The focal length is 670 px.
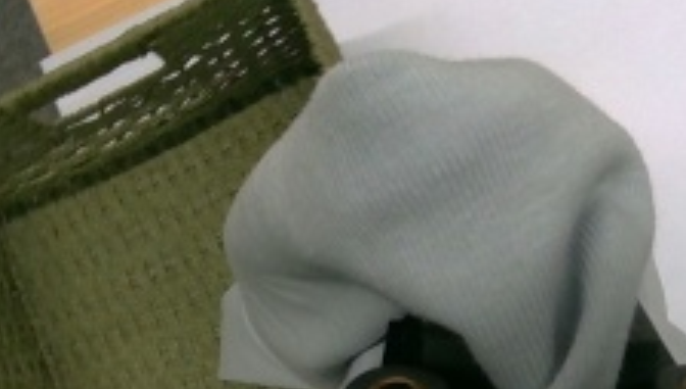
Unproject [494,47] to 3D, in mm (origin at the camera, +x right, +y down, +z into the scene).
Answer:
(99, -95, 429)

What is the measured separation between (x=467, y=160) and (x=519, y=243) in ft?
0.037

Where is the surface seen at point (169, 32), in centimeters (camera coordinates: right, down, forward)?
(-8.5, -8.1, 35.9)

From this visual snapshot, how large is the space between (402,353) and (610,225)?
31 millimetres

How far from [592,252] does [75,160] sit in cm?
40.8

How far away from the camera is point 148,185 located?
450 mm

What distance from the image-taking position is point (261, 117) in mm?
442

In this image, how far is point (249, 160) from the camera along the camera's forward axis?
439 mm

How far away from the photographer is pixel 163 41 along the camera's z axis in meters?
0.363

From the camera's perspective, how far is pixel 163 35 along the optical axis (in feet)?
1.177

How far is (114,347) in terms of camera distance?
1.438ft

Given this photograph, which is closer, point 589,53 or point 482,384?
point 482,384

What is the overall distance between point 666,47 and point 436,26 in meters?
0.148

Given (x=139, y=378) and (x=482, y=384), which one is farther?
(x=139, y=378)

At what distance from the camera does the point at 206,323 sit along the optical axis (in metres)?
0.428

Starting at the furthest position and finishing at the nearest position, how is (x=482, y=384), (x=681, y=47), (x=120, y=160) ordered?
1. (x=120, y=160)
2. (x=681, y=47)
3. (x=482, y=384)

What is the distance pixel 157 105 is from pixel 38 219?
12.3cm

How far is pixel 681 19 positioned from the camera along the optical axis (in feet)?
1.333

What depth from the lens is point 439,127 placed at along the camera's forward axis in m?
0.076

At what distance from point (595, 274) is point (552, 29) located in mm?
383

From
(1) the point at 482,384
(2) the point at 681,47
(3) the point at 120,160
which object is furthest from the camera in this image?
(3) the point at 120,160

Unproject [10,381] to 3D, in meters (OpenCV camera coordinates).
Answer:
(-0.189, 0.109, 0.406)

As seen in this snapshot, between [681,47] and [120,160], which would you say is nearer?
[681,47]
